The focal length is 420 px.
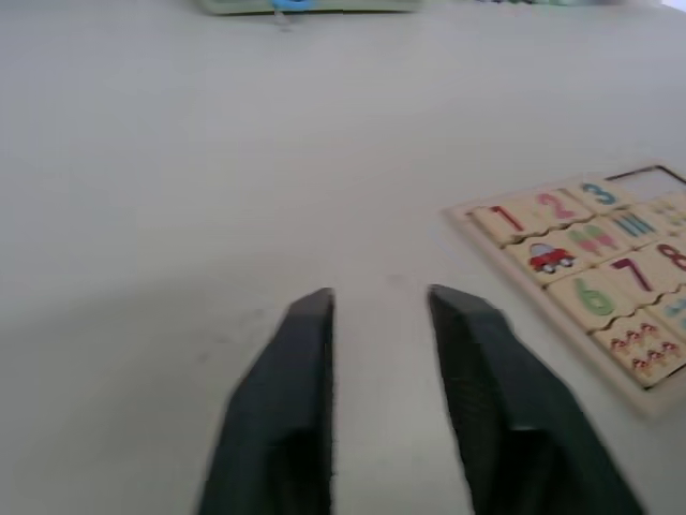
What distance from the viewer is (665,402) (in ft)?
0.532

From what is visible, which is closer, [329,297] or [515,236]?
[329,297]

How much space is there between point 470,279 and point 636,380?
0.076 metres

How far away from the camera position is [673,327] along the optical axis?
186 millimetres

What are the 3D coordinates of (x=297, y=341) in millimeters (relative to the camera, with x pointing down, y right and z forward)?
(14, -8, 72)

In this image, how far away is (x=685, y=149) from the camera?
327 millimetres

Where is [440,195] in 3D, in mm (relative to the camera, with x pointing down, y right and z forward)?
(-34, 55, 237)

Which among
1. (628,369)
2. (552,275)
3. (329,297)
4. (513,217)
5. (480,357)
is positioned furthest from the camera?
(513,217)

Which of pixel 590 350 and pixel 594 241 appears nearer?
pixel 590 350

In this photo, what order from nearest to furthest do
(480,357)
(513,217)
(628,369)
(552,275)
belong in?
(480,357), (628,369), (552,275), (513,217)

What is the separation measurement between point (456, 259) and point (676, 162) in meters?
0.231

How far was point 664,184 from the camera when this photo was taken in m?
0.283

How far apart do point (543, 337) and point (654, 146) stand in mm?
245

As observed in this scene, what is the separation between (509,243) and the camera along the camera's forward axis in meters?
0.213

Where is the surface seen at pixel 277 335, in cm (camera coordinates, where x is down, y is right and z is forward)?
(1.4, -1.1, 7.4)

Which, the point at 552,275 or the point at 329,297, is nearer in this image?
the point at 329,297

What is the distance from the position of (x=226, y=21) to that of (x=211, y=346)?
1.109 feet

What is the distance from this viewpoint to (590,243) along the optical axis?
220 millimetres

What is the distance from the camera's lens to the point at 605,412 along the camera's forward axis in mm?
156

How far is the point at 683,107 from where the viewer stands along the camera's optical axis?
0.389 meters

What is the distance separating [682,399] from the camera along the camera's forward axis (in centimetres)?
16.4

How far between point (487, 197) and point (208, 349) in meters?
0.173
